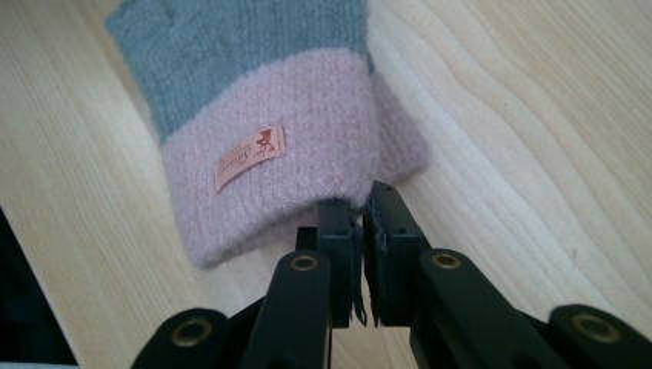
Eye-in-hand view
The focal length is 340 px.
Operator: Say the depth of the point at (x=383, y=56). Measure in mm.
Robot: Approximately 170 mm
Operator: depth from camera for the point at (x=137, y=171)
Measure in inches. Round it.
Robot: Approximately 7 in
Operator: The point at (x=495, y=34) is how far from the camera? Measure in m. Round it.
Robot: Approximately 0.17 m
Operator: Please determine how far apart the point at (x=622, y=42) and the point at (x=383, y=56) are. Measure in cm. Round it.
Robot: Approximately 12 cm
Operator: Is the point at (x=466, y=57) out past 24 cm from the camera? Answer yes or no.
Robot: No
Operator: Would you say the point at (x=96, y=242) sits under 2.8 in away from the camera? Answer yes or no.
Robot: No
